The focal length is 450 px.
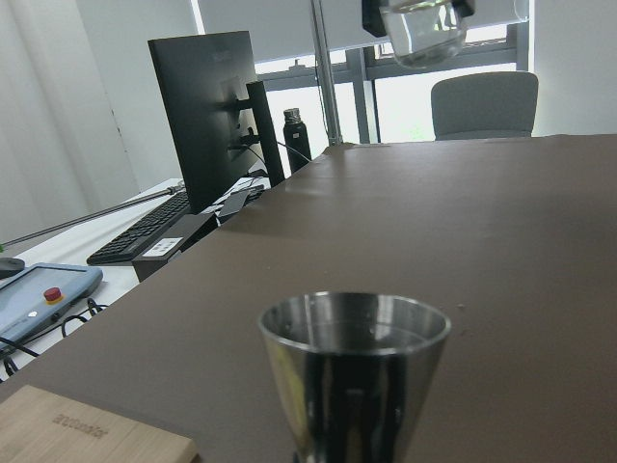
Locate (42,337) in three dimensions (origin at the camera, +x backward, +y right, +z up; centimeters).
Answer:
(-80.3, -47.8, -18.5)

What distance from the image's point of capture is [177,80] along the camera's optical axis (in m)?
0.805

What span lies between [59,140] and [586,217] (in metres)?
2.381

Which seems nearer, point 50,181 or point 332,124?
point 332,124

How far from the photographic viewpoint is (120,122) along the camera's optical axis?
2.144 metres

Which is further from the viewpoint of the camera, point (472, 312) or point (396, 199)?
point (396, 199)

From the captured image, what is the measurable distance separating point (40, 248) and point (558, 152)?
130.3cm

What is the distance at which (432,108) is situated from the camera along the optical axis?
2.074m

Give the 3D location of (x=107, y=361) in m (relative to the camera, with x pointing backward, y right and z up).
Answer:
(-0.534, -0.240, -0.152)

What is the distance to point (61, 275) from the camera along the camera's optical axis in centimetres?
96.4

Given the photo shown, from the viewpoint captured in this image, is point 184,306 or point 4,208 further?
point 4,208

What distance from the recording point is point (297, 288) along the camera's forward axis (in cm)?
61.8

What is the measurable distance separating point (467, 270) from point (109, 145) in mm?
2067

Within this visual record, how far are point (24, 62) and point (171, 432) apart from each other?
2.329m

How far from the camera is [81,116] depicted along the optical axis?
218.6 cm

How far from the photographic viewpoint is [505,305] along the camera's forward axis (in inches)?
20.05

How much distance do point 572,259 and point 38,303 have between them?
2.992 feet

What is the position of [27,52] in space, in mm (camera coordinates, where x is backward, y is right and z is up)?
(-2118, -1339, 863)

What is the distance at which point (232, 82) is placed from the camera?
3.416 ft

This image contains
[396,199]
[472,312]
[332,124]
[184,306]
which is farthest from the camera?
[332,124]

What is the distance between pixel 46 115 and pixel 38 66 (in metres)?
0.232

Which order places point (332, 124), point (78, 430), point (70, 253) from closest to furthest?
point (78, 430) < point (70, 253) < point (332, 124)

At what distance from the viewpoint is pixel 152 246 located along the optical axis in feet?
3.060
